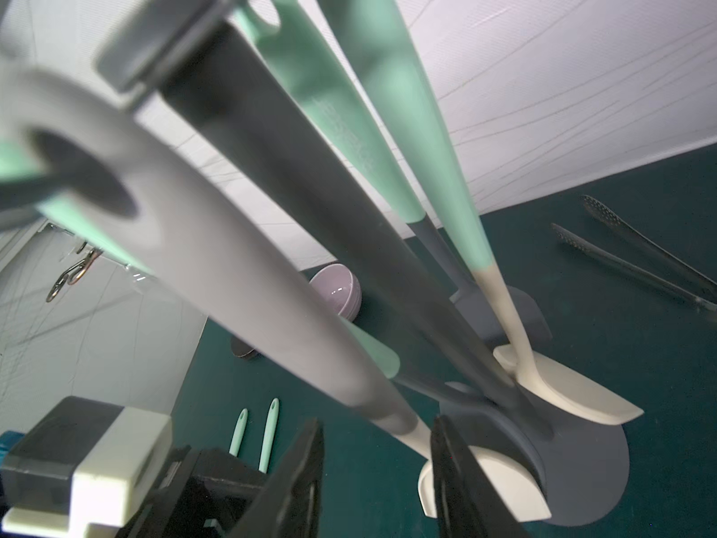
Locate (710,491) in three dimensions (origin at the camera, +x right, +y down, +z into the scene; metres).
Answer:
(0.292, 0.172, 0.239)

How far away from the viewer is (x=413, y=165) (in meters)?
0.09

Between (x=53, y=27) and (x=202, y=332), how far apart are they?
0.63 m

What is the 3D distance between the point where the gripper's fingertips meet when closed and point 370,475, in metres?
0.37

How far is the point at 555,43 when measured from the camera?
1.003ft

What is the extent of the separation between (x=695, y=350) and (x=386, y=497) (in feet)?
1.19

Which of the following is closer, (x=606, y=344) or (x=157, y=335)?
(x=606, y=344)

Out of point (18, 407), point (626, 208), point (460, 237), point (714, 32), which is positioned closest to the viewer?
point (460, 237)

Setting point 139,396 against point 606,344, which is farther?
point 139,396

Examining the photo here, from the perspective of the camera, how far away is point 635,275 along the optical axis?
339mm

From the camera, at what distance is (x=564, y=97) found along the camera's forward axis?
1.137 feet

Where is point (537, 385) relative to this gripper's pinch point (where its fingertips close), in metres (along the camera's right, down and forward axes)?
(0.111, 0.021, 0.095)

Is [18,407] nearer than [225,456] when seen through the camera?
No

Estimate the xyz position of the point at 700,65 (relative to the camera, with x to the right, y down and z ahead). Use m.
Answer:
(0.361, -0.200, 0.295)

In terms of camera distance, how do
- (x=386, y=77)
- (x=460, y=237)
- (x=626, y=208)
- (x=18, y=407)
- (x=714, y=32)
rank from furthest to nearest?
(x=18, y=407) > (x=626, y=208) > (x=714, y=32) > (x=460, y=237) > (x=386, y=77)

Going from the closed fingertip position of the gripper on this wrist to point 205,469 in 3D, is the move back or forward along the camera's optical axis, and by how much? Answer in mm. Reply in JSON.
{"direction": "forward", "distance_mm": 96}

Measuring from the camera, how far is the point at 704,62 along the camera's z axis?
29.3 centimetres

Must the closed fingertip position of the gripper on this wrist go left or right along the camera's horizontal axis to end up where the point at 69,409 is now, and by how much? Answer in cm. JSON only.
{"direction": "left", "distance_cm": 13.6}

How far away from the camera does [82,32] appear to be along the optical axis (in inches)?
14.51

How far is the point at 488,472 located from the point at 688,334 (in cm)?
26.9

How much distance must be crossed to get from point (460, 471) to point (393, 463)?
375 mm

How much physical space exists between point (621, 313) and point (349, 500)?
397 mm

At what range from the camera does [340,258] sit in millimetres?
92

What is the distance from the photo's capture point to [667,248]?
1.084 ft

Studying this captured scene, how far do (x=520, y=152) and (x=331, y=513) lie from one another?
526mm

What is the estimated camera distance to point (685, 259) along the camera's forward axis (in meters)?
0.32

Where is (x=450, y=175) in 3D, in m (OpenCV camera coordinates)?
(0.029, -0.028, 0.093)
